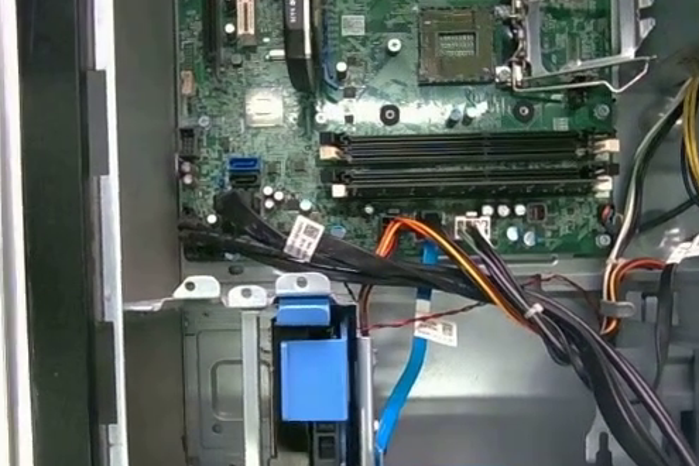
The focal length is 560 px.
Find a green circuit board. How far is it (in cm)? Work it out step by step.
Pixel: (421, 43)
Opposite edges: (181, 105), (612, 105)
Size in pixels = 612 - 181 = 431 px
Actual size ≈ 24.3 cm
Distance = focal length × actual size / size in pixels = 560 × 24.3 / 431 = 31.6 cm
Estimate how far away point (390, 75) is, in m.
0.32
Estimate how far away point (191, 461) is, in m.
0.34
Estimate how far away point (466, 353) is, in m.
0.34
